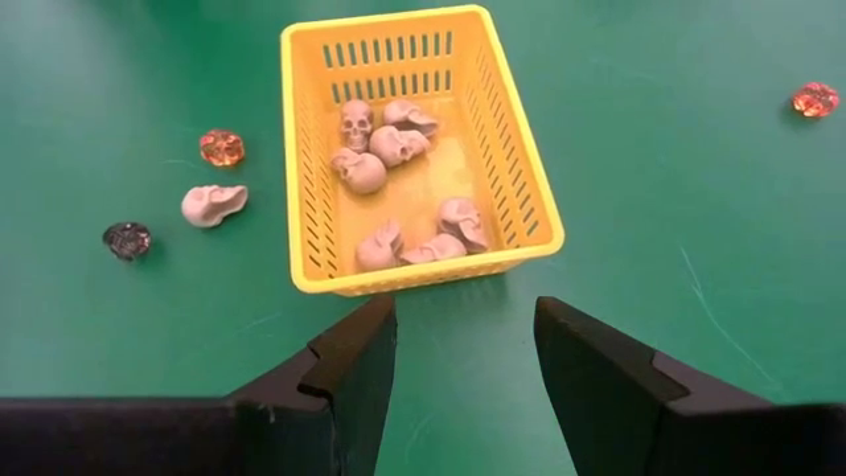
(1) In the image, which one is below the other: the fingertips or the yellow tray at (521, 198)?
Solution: the fingertips
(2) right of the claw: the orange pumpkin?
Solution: no
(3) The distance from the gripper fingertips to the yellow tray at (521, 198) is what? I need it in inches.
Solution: 4.3 inches
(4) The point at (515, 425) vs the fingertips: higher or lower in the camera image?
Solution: lower
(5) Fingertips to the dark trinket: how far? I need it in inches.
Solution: 8.2 inches
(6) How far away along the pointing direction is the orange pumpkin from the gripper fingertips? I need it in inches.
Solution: 6.2 inches
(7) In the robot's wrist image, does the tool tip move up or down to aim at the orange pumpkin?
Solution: up
